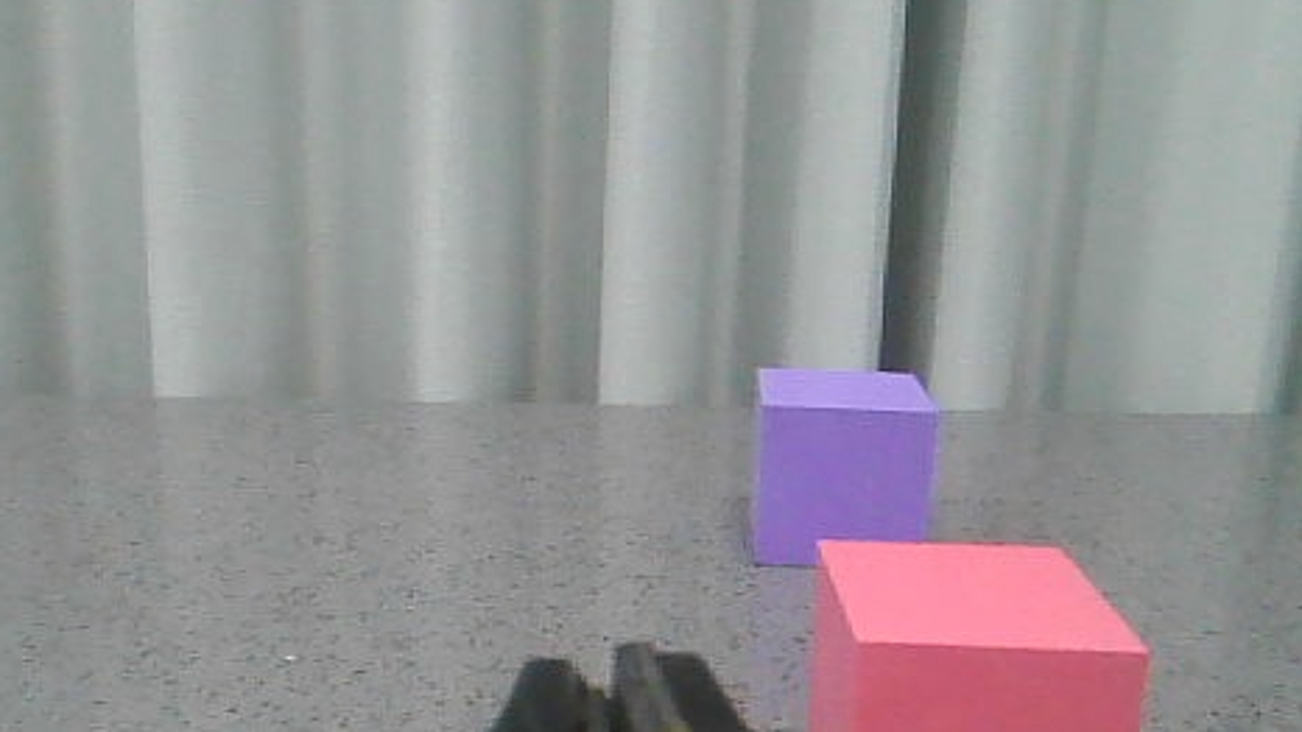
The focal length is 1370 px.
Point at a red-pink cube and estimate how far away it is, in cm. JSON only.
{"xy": [979, 677], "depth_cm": 28.5}
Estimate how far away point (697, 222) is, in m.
0.712
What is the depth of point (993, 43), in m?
0.679
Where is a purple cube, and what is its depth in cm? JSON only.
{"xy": [847, 440], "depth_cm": 47.9}
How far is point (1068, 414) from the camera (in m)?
0.721
